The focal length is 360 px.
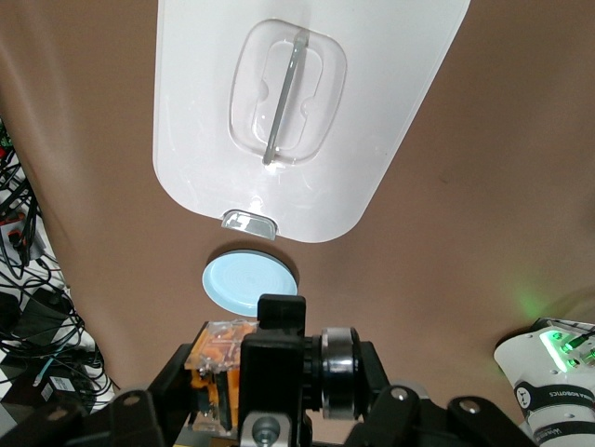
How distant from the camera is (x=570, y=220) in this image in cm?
56.8

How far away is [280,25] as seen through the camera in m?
0.290

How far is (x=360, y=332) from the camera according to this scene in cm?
78.4

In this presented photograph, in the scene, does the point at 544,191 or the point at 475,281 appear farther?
the point at 475,281

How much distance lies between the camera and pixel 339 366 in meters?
0.131

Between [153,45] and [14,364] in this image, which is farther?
[14,364]

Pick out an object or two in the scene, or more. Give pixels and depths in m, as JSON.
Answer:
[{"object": "switch", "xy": [218, 372], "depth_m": 0.127}]

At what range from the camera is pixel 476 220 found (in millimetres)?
578

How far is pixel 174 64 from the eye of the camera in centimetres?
31.3

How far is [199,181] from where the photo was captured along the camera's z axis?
1.270 feet

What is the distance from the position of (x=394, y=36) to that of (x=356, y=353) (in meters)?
0.258

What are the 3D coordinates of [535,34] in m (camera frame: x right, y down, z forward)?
(0.275, -0.221, 0.414)

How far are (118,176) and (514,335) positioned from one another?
0.832 m

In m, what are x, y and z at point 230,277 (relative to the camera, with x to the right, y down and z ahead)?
(-0.134, 0.102, 0.695)

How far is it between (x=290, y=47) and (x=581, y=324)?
2.600 ft

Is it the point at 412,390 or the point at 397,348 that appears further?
the point at 397,348

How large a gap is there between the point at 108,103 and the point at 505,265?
2.274 feet

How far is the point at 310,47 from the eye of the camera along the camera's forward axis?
298mm
